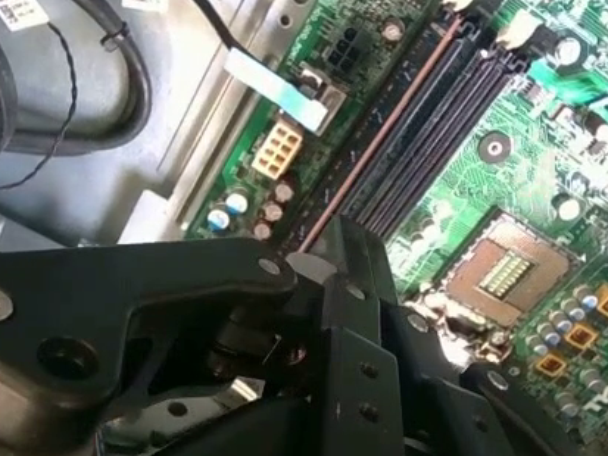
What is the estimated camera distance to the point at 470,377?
11.3 centimetres

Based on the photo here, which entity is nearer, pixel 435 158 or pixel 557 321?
pixel 435 158

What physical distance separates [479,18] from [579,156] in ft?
0.228

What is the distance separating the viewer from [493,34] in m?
0.186

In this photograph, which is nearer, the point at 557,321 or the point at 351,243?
the point at 351,243

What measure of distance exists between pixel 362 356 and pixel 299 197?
126 mm

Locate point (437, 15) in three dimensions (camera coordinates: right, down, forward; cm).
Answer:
(4.0, -6.4, 17.7)

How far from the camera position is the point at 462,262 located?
228 mm

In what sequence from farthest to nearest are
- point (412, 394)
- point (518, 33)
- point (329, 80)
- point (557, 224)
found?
point (557, 224)
point (329, 80)
point (518, 33)
point (412, 394)

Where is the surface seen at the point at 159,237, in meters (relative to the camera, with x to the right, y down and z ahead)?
(-0.059, 0.004, 0.240)

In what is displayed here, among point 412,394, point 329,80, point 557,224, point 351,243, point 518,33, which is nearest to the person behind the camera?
point 412,394

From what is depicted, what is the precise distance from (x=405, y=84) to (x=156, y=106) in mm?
98

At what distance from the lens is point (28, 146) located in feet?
0.714

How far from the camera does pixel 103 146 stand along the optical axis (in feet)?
0.732

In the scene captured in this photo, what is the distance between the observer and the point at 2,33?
21.6 centimetres

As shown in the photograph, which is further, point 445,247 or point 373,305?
point 445,247

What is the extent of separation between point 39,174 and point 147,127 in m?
0.050

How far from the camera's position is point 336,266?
5.27 inches

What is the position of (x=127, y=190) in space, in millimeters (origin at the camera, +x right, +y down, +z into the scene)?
(-71, -15, 240)

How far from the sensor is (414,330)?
11.9 cm

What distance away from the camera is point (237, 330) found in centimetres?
10.6

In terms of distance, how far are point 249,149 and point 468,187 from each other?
8.2 centimetres
